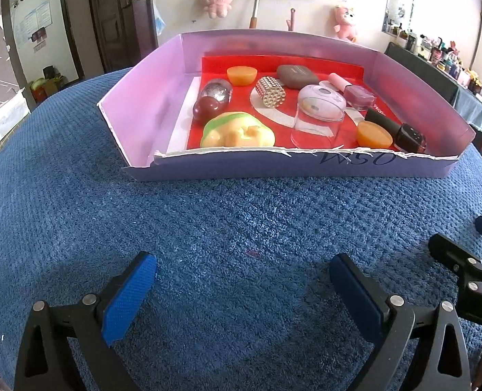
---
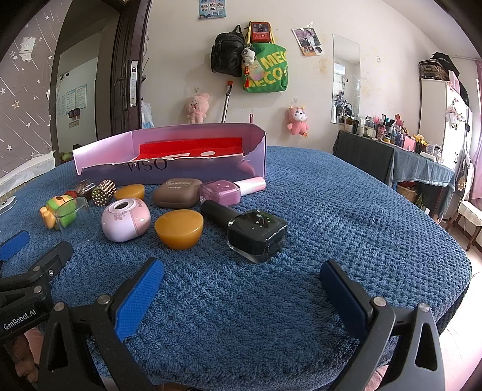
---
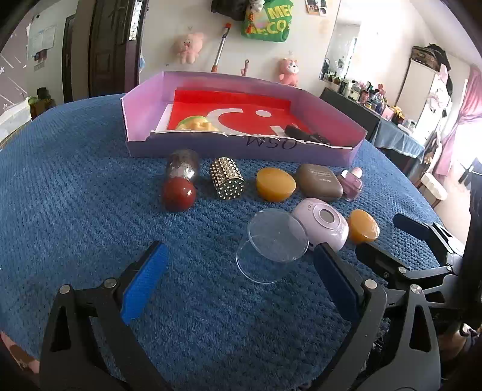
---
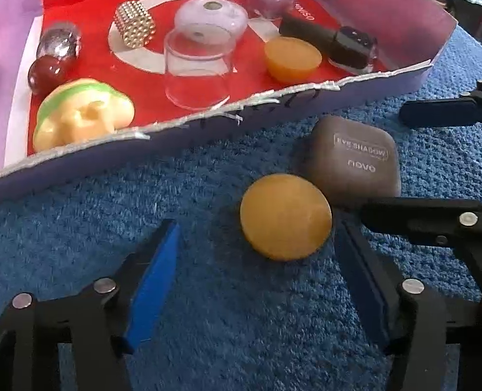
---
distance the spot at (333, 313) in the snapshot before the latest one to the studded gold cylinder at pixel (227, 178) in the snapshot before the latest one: 0.131 metres
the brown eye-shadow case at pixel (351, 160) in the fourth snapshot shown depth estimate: 0.133 metres
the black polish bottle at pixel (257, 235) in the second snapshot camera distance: 0.116 metres
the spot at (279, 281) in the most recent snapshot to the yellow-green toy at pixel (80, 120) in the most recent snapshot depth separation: 0.020 metres
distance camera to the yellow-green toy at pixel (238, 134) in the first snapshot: 0.114 metres
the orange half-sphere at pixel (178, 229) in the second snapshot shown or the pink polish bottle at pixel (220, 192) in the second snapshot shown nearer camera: The orange half-sphere
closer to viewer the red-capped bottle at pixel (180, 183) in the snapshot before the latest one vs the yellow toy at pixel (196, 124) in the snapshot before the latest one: The red-capped bottle
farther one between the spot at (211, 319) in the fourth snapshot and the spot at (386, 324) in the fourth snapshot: The spot at (211, 319) in the fourth snapshot
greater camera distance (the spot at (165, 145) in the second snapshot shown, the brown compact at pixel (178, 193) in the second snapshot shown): The spot at (165, 145) in the second snapshot shown
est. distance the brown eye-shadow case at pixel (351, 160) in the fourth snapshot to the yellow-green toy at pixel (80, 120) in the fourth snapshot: 0.118 metres
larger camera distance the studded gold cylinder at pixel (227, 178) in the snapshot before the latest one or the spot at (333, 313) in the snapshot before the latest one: The studded gold cylinder at pixel (227, 178) in the snapshot before the latest one
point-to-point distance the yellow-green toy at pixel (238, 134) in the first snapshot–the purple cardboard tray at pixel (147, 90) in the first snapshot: 0.106 metres
